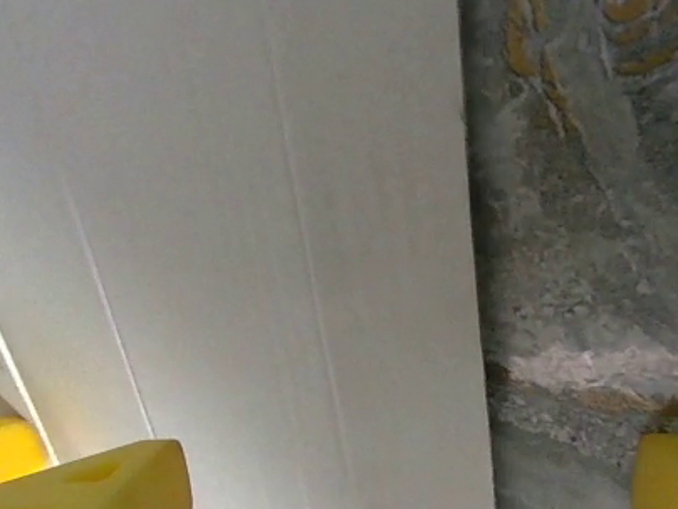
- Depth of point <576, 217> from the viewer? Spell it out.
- Eight centimetres
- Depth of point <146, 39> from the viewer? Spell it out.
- Eleven centimetres
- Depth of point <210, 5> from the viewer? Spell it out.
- Ten centimetres
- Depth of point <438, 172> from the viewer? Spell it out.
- Nine centimetres
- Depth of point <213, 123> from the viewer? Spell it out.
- Eleven centimetres
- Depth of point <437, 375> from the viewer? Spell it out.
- Ten centimetres
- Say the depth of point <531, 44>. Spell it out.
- Seven centimetres
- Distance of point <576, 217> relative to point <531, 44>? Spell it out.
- Two centimetres
